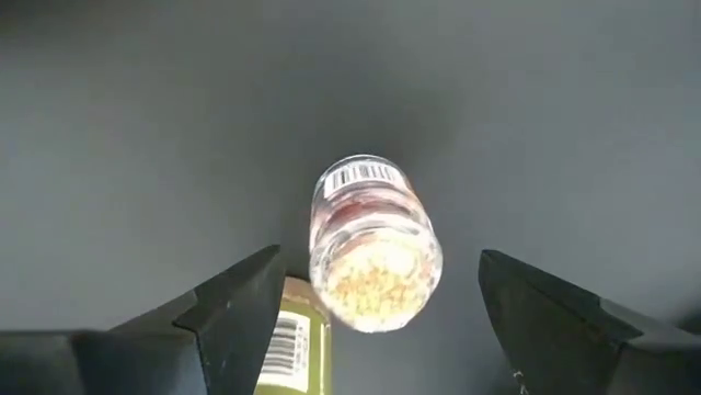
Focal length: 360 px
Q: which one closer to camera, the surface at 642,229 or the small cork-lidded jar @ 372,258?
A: The small cork-lidded jar @ 372,258.
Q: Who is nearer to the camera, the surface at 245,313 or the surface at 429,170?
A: The surface at 245,313.
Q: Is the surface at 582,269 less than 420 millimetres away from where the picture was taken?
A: Yes.
